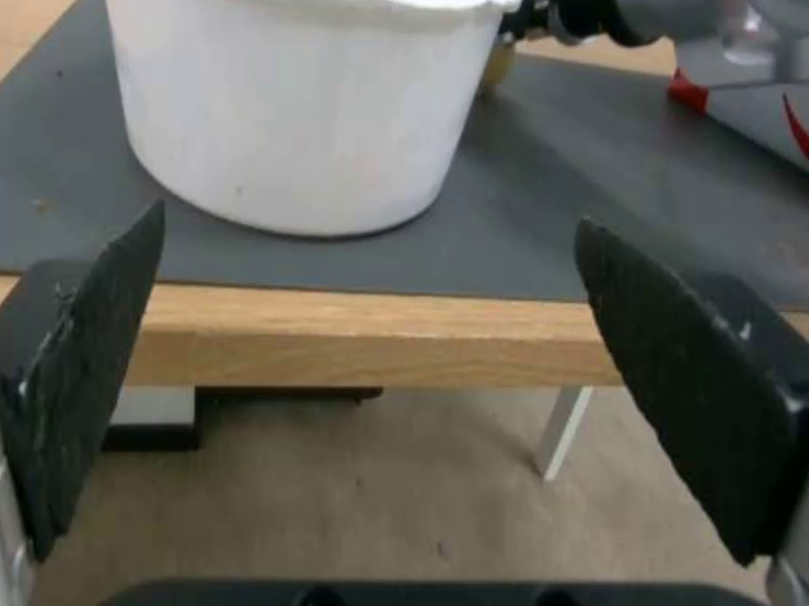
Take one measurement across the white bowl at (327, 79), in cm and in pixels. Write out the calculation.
True size ≈ 17.7 cm
Endpoints: (112, 35), (467, 109)
Apparent size = √((467 - 112)² + (109 - 35)²) = 363 px
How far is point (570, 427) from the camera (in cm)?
118.9
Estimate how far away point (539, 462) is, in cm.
126.2
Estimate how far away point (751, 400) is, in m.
0.081
